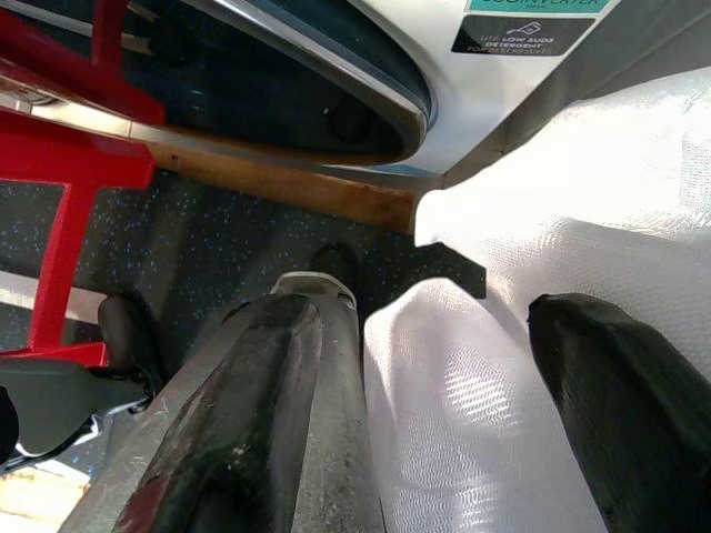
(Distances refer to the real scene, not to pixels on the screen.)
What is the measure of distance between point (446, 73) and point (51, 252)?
0.516 metres

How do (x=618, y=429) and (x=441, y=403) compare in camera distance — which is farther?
(x=441, y=403)

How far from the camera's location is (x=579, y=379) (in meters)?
0.081

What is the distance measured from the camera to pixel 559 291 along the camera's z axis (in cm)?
11.8

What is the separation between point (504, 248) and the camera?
158 mm

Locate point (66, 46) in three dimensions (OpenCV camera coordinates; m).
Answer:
(-0.256, -0.189, 0.393)

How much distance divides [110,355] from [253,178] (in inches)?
12.98

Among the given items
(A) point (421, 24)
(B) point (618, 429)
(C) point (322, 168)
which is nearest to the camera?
(B) point (618, 429)

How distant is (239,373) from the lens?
67mm

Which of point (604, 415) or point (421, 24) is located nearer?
point (604, 415)

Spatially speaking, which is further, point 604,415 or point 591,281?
point 591,281

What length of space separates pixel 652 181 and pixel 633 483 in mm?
79

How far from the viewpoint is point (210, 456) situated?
0.183 ft

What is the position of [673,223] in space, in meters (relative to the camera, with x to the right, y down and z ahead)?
(0.072, -0.008, 0.101)

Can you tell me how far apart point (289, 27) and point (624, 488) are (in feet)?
0.549

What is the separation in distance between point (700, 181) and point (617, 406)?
0.064 m

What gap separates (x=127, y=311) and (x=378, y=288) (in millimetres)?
371

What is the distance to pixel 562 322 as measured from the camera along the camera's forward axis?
0.087 metres

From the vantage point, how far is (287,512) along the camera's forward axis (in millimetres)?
67

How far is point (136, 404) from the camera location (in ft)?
2.020

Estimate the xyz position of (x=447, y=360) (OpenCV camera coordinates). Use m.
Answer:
(0.032, 0.035, 0.158)

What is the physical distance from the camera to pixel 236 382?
65mm

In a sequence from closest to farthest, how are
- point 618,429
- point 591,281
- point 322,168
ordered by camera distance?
point 618,429 < point 591,281 < point 322,168
